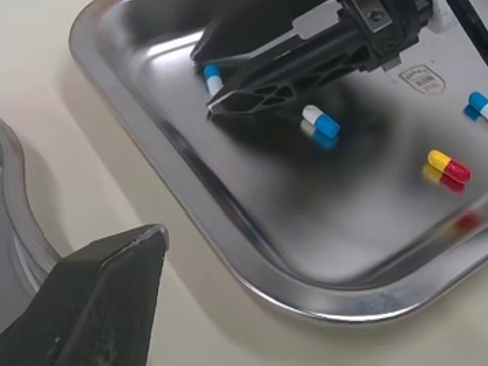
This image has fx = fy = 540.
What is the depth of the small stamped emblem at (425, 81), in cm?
30.3
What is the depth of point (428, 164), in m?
0.24
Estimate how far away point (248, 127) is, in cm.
24.3
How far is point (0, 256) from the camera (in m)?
0.18
